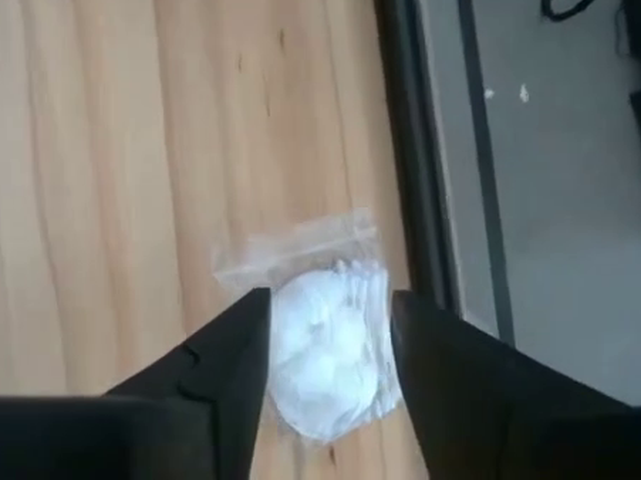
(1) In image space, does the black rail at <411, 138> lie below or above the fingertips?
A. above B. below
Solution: A. above
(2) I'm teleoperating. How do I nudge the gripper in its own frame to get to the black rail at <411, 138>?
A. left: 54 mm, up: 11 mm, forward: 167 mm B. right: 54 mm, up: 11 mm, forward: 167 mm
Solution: B. right: 54 mm, up: 11 mm, forward: 167 mm
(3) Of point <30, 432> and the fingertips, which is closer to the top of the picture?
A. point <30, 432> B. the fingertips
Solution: B. the fingertips
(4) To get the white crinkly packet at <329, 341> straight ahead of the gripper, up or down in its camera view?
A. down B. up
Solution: A. down
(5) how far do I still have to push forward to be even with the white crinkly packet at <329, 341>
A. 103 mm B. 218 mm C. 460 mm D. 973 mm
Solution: A. 103 mm
